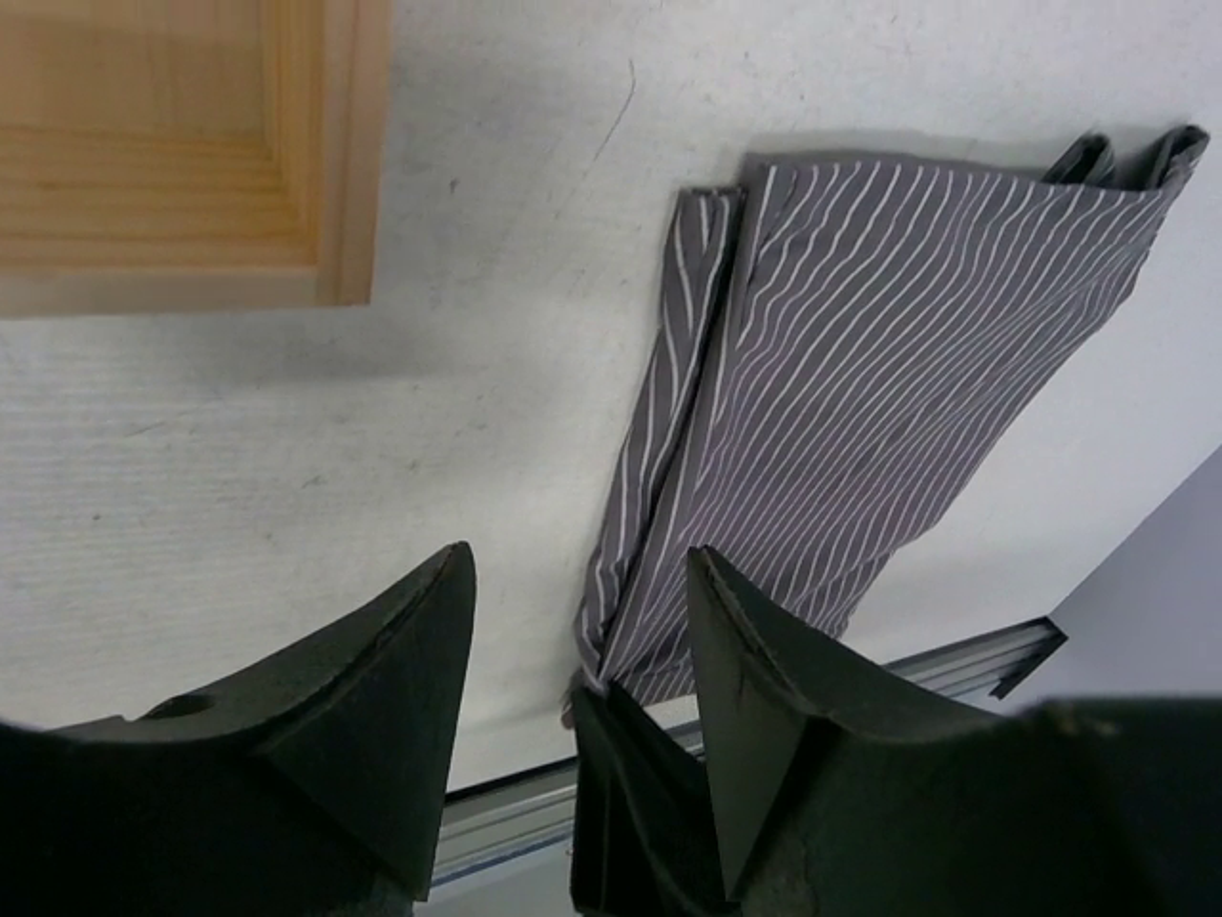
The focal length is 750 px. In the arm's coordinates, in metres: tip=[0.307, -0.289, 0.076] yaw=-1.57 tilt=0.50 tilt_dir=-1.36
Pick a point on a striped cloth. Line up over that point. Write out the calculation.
Striped cloth: at (867, 310)
Going straight down, the gripper lands at: (478, 386)
Offset right in the picture: about 0.118 m
Offset up in the picture: about -0.007 m (as if seen from straight overhead; perspective puts the point's pixel above the landing spot)
Picture right, in the arm's axes = (cos(yaw), sin(yaw)) = (cos(-1.57), sin(-1.57)) = (0.001, -1.000)
Picture up, in the arm's axes = (-sin(yaw), cos(yaw)) = (1.000, 0.001)
Move = offset right * picture right + offset up * picture up = 0.118 * (0.001, -1.000) + (-0.007) * (1.000, 0.001) = (-0.007, -0.118) m
New position = tip + move = (0.307, -0.289) + (-0.007, -0.118) = (0.300, -0.407) m
Distance to move = sqrt((-0.007)^2 + (-0.118)^2) = 0.118 m
Lined up already (within 0.02 m)? 0.118 >= 0.02, so no
